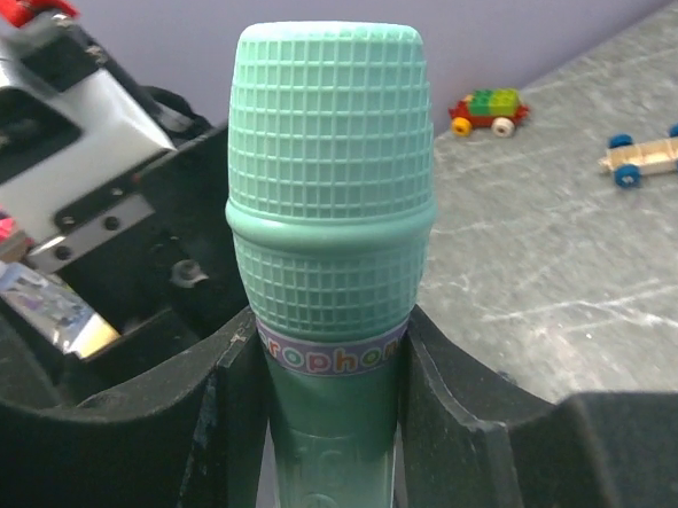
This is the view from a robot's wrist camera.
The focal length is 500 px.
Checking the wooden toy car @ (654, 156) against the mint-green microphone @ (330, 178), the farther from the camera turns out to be the wooden toy car.
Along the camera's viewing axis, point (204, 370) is 0.09 meters out.
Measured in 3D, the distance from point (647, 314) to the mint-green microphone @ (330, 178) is 0.51 meters.
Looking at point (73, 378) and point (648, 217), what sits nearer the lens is point (73, 378).
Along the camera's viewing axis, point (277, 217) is 0.09 meters out.
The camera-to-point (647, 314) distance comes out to 0.49 meters.
